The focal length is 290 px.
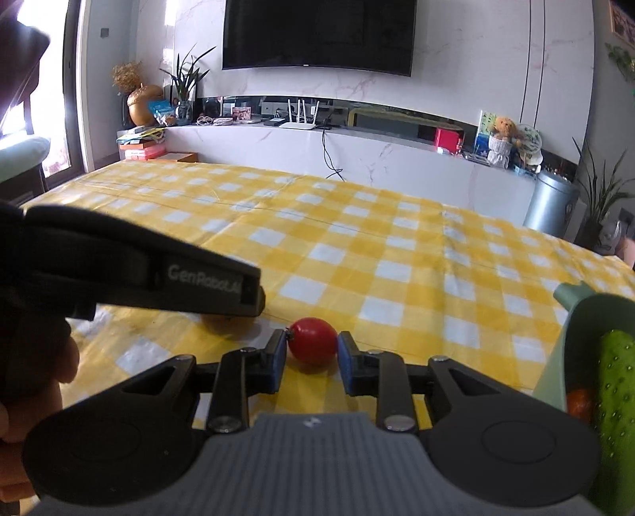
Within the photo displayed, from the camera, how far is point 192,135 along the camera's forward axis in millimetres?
1767

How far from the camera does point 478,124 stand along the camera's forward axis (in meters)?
1.399

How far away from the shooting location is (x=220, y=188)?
40.6 cm

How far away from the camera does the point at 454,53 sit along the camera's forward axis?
3.992 feet

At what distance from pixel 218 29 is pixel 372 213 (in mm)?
2091

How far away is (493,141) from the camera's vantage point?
1330 mm

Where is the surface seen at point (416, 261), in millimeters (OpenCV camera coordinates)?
(98, -6, 272)

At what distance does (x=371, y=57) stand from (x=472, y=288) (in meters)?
1.621

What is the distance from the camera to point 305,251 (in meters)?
0.275

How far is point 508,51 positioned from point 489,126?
1.712ft

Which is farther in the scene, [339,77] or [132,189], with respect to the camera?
[339,77]

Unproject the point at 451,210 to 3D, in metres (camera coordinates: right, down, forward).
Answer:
(0.201, -0.082, 0.394)

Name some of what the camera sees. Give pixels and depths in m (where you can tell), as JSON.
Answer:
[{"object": "cucumber", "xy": [617, 417]}, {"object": "cherry tomato", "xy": [312, 340], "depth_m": 0.137}, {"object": "green bowl", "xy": [572, 318]}]

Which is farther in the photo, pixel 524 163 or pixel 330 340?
pixel 524 163

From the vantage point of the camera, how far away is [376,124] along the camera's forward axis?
1635 mm

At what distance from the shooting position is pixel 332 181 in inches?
17.45

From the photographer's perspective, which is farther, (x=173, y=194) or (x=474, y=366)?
(x=173, y=194)

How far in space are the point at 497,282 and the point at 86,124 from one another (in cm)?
286.8
